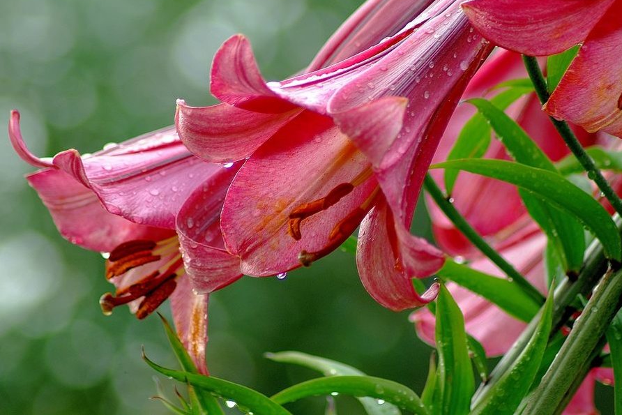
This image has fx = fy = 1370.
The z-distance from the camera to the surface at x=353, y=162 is 47.8 cm.
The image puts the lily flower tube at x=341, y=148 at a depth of 48.0 cm.
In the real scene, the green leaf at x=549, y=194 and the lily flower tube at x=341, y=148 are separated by 7.4 cm, point to point.
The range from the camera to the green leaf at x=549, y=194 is 47.8 cm.
